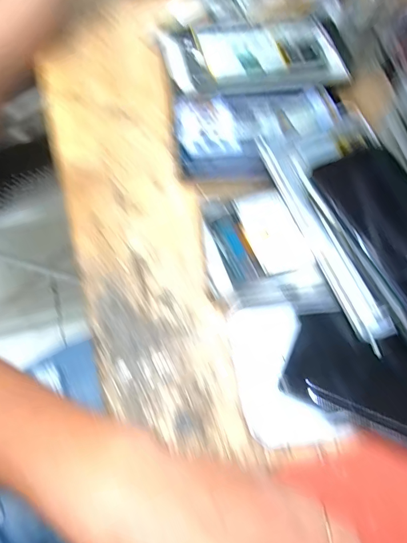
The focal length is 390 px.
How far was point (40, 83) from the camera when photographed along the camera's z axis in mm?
409

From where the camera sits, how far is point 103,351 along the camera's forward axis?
296mm

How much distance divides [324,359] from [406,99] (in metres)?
0.214

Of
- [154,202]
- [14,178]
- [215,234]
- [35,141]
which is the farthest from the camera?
[14,178]

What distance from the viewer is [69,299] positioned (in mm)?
1049

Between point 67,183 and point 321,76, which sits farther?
point 321,76

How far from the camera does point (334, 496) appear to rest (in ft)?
0.845

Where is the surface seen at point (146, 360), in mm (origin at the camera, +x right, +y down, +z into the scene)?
(-43, 67, 292)

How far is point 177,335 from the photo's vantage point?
301mm

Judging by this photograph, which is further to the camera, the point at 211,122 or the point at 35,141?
the point at 35,141

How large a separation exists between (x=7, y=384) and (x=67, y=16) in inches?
16.08

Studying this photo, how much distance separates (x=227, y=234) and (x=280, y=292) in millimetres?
64

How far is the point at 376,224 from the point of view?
0.356 metres

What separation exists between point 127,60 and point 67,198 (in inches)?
7.37

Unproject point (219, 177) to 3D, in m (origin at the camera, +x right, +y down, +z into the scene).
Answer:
(0.015, -0.085, 0.352)

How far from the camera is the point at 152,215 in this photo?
0.350m

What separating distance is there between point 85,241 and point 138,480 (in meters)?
0.203

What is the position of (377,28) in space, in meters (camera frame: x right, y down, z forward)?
(0.191, -0.267, 0.427)

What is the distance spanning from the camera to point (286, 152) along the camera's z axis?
34.6cm

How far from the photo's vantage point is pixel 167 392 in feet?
0.930

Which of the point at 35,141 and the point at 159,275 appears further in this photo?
the point at 35,141

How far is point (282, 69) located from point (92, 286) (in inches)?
11.55

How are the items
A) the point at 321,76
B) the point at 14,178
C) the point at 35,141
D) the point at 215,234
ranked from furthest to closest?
the point at 14,178 → the point at 35,141 → the point at 321,76 → the point at 215,234
